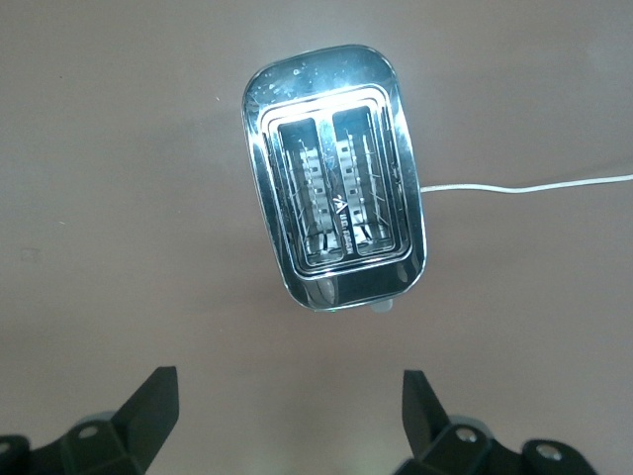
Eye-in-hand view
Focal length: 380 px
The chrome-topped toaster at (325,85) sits 35 cm from the camera.
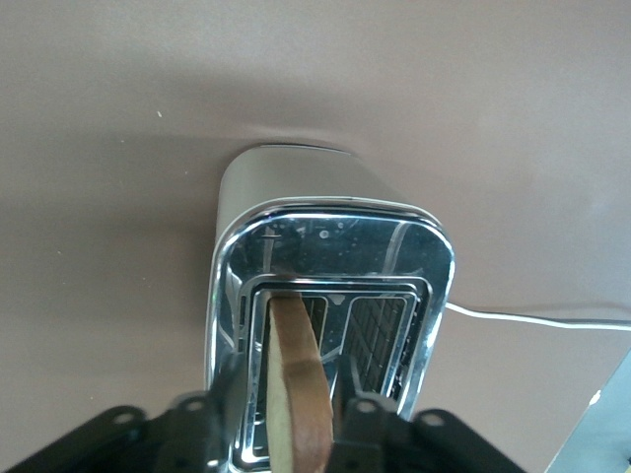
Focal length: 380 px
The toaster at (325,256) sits 22 cm from the camera.
